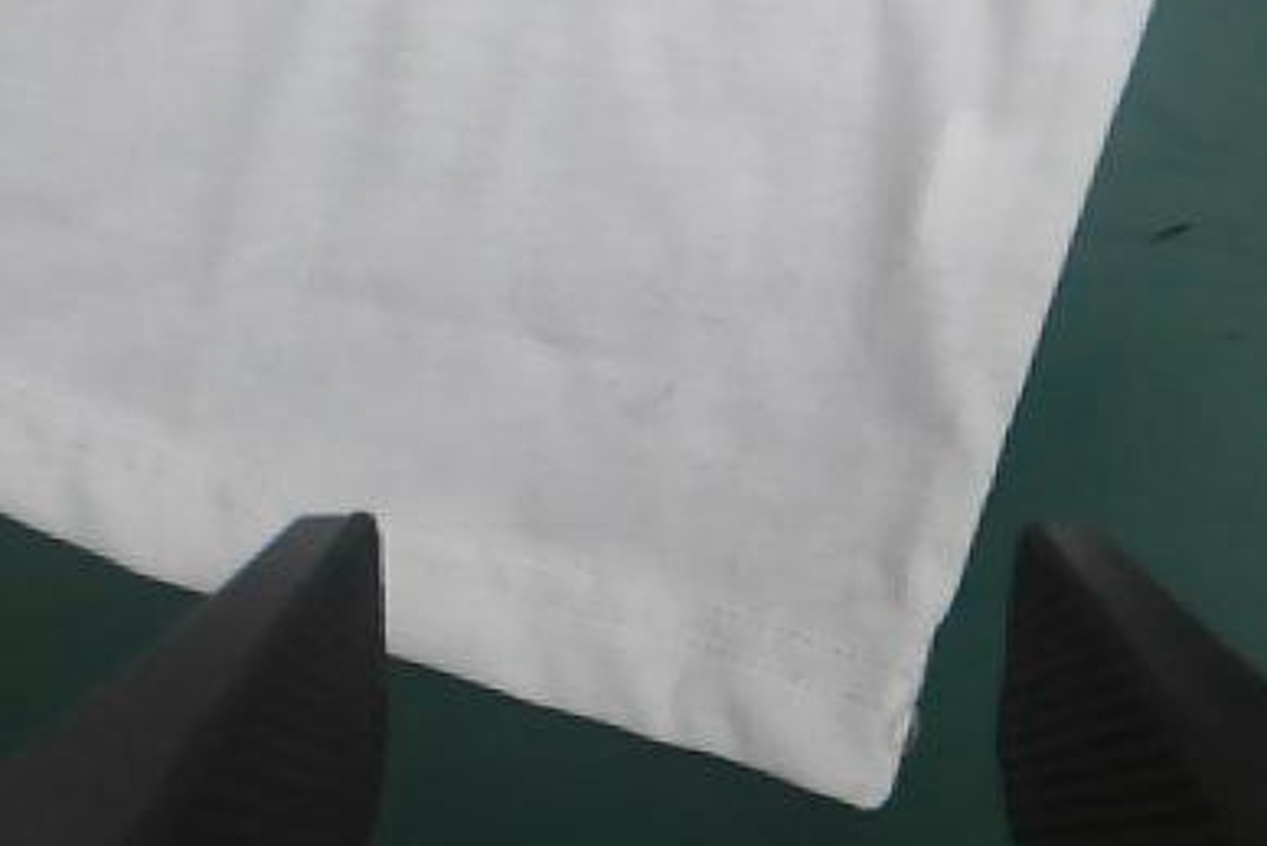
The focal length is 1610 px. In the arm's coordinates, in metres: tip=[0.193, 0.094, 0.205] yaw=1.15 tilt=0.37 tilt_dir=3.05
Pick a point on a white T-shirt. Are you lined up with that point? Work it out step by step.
White T-shirt: at (452, 17)
Spot straight below the gripper: (781, 411)
Error right in the image ≈ -0.053 m
Error up in the image ≈ 0.060 m
Image right, in the arm's axes = (cos(yaw), sin(yaw)) = (cos(1.15), sin(1.15)) = (0.408, 0.913)
Image up, in the arm's axes = (-sin(yaw), cos(yaw)) = (-0.913, 0.408)
Move = error right × image right + error up × image up = -0.053 × (0.408, 0.913) + 0.060 × (-0.913, 0.408) = (-0.076, -0.024) m
Goal = tip + move = (0.193, 0.094) + (-0.076, -0.024) = (0.117, 0.070) m
Length of the move = √((-0.076)² + (-0.024)²) = 0.080 m
Lined up (within 0.02 m)? 0.080 ≥ 0.02, so no
